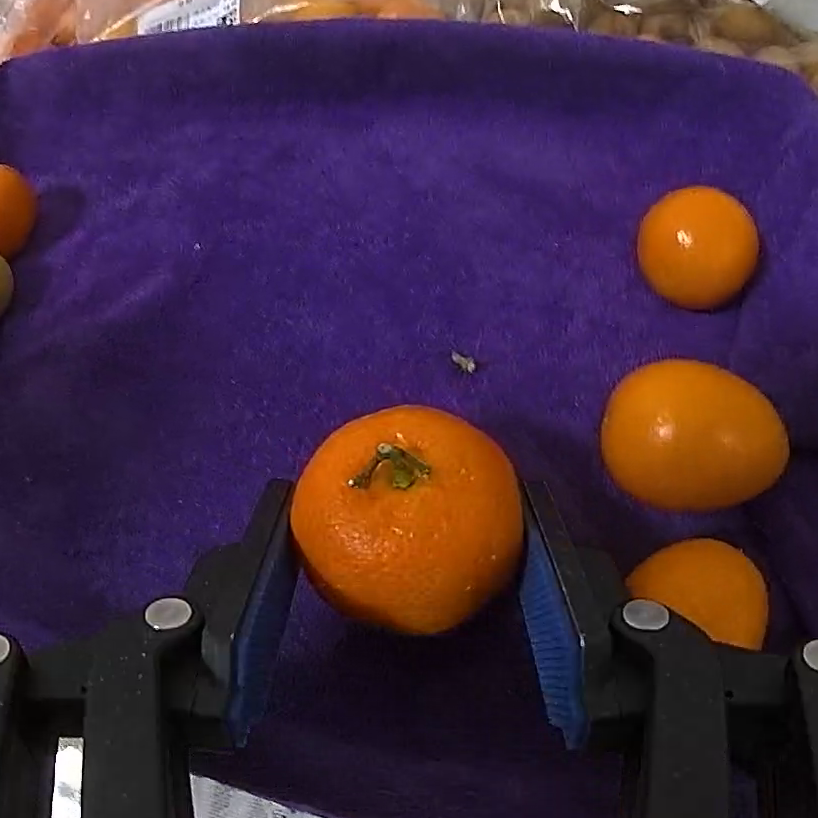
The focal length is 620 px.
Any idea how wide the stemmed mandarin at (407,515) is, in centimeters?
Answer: My estimate is 3.9 centimeters.
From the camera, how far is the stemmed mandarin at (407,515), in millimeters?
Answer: The stemmed mandarin at (407,515) sits about 93 millimeters away.
